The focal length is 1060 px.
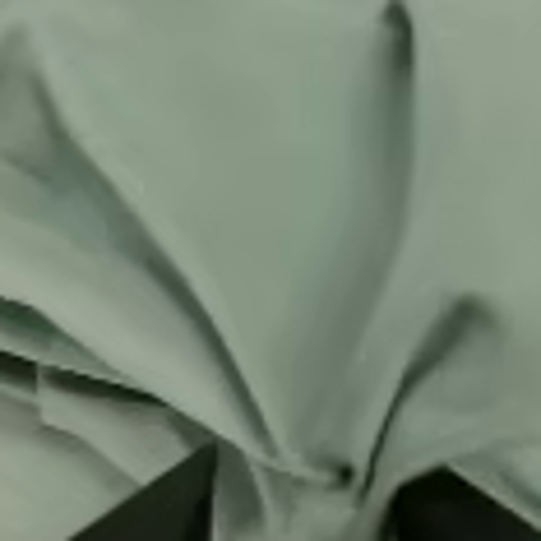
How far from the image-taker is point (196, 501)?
0.168 m

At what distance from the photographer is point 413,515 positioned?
0.177m

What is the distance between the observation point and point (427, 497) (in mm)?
171

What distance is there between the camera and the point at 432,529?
16.6cm
